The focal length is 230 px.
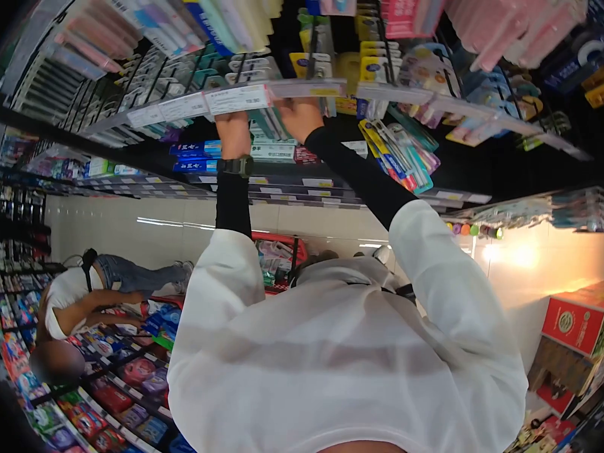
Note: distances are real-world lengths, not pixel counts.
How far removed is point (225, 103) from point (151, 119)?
0.17m

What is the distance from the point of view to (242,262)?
39.4cm

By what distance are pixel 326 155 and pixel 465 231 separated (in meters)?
1.07

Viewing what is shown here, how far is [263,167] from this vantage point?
2.468ft

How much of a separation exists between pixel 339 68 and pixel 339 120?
220 millimetres

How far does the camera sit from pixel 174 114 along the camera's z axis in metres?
0.31

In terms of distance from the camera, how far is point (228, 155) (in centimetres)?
37.5

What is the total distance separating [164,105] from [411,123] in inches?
29.17

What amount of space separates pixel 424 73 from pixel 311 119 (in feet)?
0.77

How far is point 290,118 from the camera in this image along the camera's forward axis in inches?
13.60

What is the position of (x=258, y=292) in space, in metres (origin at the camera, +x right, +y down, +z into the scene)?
(-0.084, 0.127, 0.430)

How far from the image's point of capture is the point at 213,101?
0.29 meters

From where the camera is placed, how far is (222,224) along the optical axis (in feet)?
1.35

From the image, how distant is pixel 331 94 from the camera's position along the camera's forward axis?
0.929 feet

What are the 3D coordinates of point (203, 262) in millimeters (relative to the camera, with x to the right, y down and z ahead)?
(-183, 66, 401)

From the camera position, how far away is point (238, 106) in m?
0.29

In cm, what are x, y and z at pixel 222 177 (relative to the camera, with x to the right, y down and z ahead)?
(-13.9, -8.5, 38.5)
